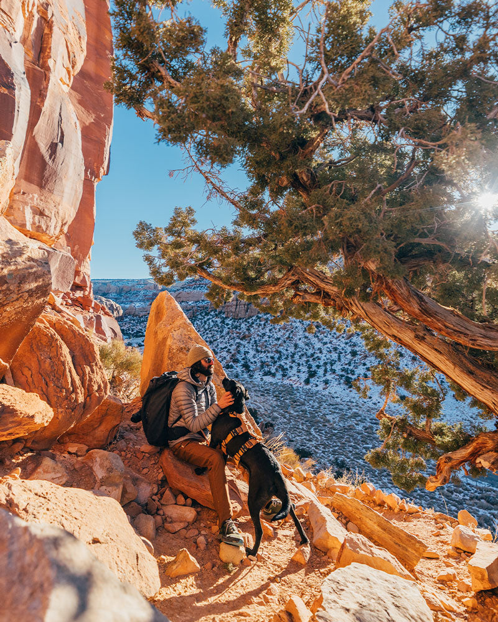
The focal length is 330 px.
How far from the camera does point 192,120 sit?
3785mm

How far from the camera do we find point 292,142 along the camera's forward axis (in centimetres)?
455

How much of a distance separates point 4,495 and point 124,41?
5.08 m

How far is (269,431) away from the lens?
67.2 ft

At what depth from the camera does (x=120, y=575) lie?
1.89 meters

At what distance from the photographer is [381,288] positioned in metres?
4.70

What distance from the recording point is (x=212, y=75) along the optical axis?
3990mm

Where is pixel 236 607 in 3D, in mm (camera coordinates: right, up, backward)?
(-81, -1970, -2186)

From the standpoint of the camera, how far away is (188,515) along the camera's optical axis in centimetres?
301

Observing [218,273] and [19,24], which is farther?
[19,24]

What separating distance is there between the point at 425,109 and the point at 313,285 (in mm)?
2874

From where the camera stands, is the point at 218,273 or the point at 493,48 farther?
the point at 218,273

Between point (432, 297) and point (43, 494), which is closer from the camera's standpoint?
point (43, 494)

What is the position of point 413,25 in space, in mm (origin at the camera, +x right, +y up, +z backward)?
(2027, 3528, -4066)

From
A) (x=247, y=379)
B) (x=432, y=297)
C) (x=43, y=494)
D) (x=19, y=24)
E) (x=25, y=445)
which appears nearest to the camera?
(x=43, y=494)

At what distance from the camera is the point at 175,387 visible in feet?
11.0

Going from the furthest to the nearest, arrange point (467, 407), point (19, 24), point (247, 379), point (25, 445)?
point (247, 379), point (467, 407), point (19, 24), point (25, 445)

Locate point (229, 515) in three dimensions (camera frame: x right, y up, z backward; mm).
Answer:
(-169, -1766, -2842)

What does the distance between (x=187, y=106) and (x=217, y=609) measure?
4648mm

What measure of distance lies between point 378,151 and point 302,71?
1.53 m

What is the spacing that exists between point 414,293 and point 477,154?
5.70 ft

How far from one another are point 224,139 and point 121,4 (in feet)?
7.17

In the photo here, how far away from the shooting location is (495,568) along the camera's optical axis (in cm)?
273
